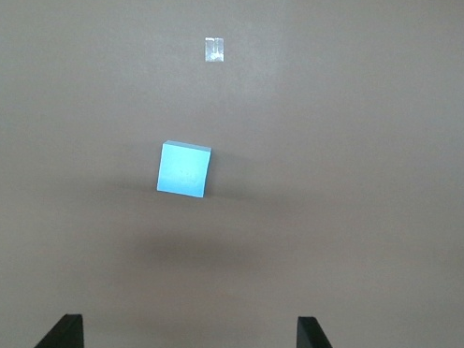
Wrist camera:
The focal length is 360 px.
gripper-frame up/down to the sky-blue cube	up by 58 mm
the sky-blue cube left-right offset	left by 27 mm
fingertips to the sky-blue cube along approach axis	298 mm
